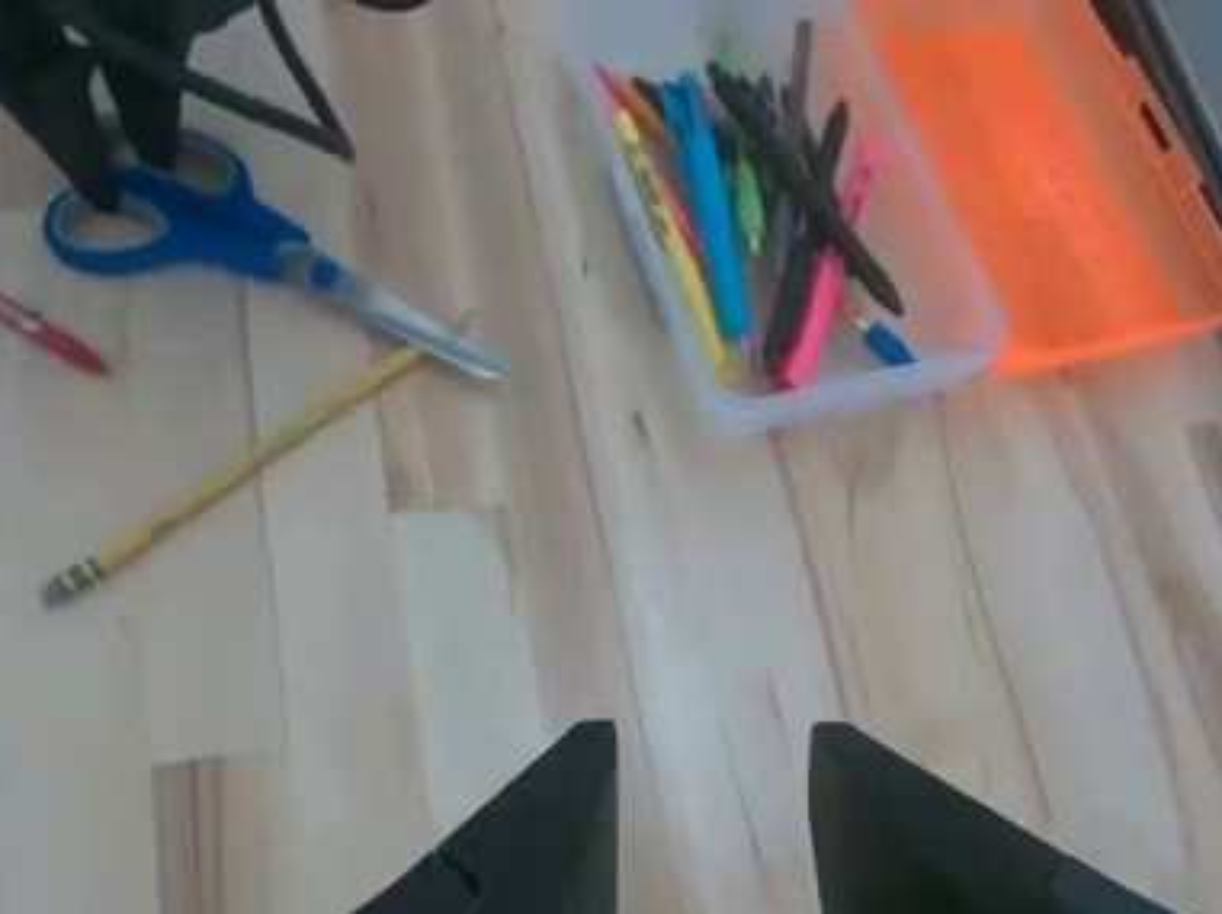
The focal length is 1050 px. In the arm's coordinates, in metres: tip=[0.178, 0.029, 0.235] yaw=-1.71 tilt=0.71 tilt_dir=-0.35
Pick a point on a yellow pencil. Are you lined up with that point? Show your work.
Yellow pencil: at (325, 412)
Spot straight below the gripper: (510, 890)
Gap right in the picture ≈ -0.076 m
Gap up in the picture ≈ 0.174 m
Picture right, in the arm's axes = (cos(yaw), sin(yaw)) = (cos(-1.71), sin(-1.71)) = (-0.139, -0.990)
Picture up, in the arm's axes = (-sin(yaw), cos(yaw)) = (0.990, -0.139)
Move = gap right · picture right + gap up · picture up = -0.076 · (-0.139, -0.990) + 0.174 · (0.990, -0.139) = (0.183, 0.051) m
Target = tip + move = (0.178, 0.029) + (0.183, 0.051) = (0.361, 0.080) m
Distance to move = √(0.183² + 0.051²) = 0.190 m
Lined up (within 0.02 m)? 0.190 ≥ 0.02, so no
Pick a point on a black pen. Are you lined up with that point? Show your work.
Black pen: at (787, 165)
Spot straight below the gripper: (510, 890)
Gap right in the picture ≈ 0.106 m
Gap up in the picture ≈ 0.300 m
Picture right, in the arm's axes = (cos(yaw), sin(yaw)) = (cos(-1.71), sin(-1.71)) = (-0.139, -0.990)
Picture up, in the arm's axes = (-sin(yaw), cos(yaw)) = (0.990, -0.139)
Move = gap right · picture right + gap up · picture up = 0.106 · (-0.139, -0.990) + 0.300 · (0.990, -0.139) = (0.282, -0.147) m
Target = tip + move = (0.178, 0.029) + (0.282, -0.147) = (0.460, -0.118) m
Distance to move = √(0.282² + (-0.147)²) = 0.318 m
Lined up (within 0.02 m)? 0.318 ≥ 0.02, so no
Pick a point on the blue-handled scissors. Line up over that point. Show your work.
Blue-handled scissors: at (216, 226)
Spot straight below the gripper: (510, 890)
Gap right in the picture ≈ -0.125 m
Gap up in the picture ≈ 0.251 m
Picture right, in the arm's axes = (cos(yaw), sin(yaw)) = (cos(-1.71), sin(-1.71)) = (-0.139, -0.990)
Picture up, in the arm's axes = (-sin(yaw), cos(yaw)) = (0.990, -0.139)
Move = gap right · picture right + gap up · picture up = -0.125 · (-0.139, -0.990) + 0.251 · (0.990, -0.139) = (0.266, 0.089) m
Target = tip + move = (0.178, 0.029) + (0.266, 0.089) = (0.444, 0.118) m
Distance to move = √(0.266² + 0.089²) = 0.280 m
Lined up to begin with (within 0.02 m)? 0.280 ≥ 0.02, so no
